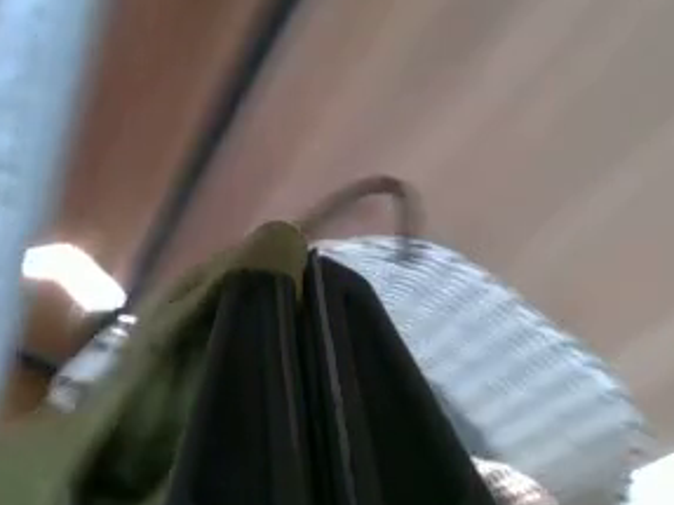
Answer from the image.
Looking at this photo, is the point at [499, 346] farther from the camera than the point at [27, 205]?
Yes

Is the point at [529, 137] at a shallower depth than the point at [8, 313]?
No

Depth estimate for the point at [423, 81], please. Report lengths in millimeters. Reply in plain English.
Close to 724 millimeters.

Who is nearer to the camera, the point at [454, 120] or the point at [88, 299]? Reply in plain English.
The point at [454, 120], it seems.

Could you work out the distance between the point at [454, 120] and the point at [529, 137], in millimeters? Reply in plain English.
Somewhere around 74 millimeters.

